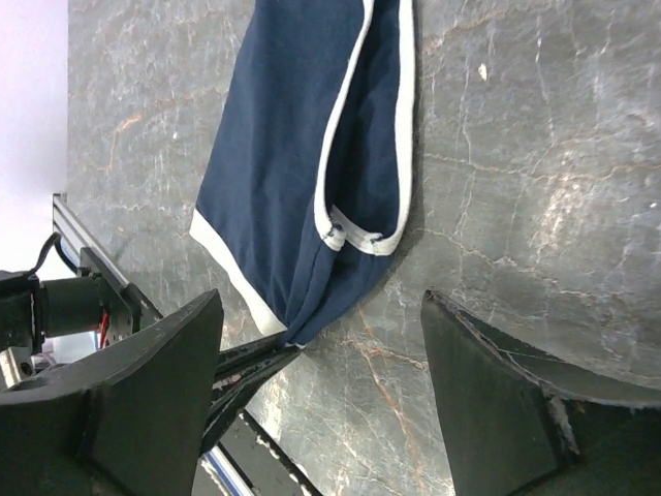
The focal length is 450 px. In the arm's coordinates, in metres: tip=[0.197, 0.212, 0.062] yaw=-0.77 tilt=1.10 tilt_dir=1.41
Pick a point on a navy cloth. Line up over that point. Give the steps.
Navy cloth: pixel (302, 206)
Going straight down, the gripper lands at: (422, 283)
Error right in the image ≈ -0.068 m
Error up in the image ≈ 0.033 m
Image right, in the arm's axes = (cos(yaw), sin(yaw)) = (cos(-0.77), sin(-0.77)) = (0.718, -0.696)
Image up, in the arm's axes = (-sin(yaw), cos(yaw)) = (0.696, 0.718)
Move = error right × image right + error up × image up = -0.068 × (0.718, -0.696) + 0.033 × (0.696, 0.718) = (-0.026, 0.071) m
New position = tip + move = (0.197, 0.212) + (-0.026, 0.071) = (0.171, 0.283) m
Length of the move = √((-0.026)² + 0.071²) = 0.076 m
Lined up before the move (within 0.02 m)? 0.076 ≥ 0.02, so no
